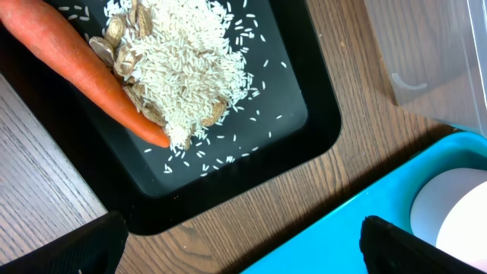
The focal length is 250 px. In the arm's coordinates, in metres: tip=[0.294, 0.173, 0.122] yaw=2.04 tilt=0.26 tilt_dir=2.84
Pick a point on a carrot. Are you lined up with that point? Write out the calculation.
Carrot: at (31, 19)
Where the gripper would land: (217, 137)
Error right in the image ~ -0.110 m
Error up in the image ~ 0.085 m
Image right, in the arm's axes = (cos(yaw), sin(yaw)) = (cos(2.04), sin(2.04)) = (-0.452, 0.892)
Image up, in the arm's axes = (-sin(yaw), cos(yaw)) = (-0.892, -0.452)
Move = error right * image right + error up * image up = -0.110 * (-0.452, 0.892) + 0.085 * (-0.892, -0.452) = (-0.026, -0.137) m
New position = tip + move = (0.294, 0.173) + (-0.026, -0.137) = (0.268, 0.036) m
Distance to move = sqrt((-0.026)**2 + (-0.137)**2) = 0.139 m
Lined up (within 0.02 m)? 0.139 >= 0.02, so no
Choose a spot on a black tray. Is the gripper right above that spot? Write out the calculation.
Black tray: at (157, 199)
Where the gripper would land: (217, 137)
Error right in the image ~ -0.055 m
Error up in the image ~ -0.055 m
Image right, in the arm's axes = (cos(yaw), sin(yaw)) = (cos(2.04), sin(2.04)) = (-0.452, 0.892)
Image up, in the arm's axes = (-sin(yaw), cos(yaw)) = (-0.892, -0.452)
Move = error right * image right + error up * image up = -0.055 * (-0.452, 0.892) + (-0.055) * (-0.892, -0.452) = (0.074, -0.024) m
New position = tip + move = (0.294, 0.173) + (0.074, -0.024) = (0.368, 0.149) m
Distance to move = sqrt(0.074**2 + (-0.024)**2) = 0.078 m
Lined up (within 0.02 m)? 0.078 >= 0.02, so no
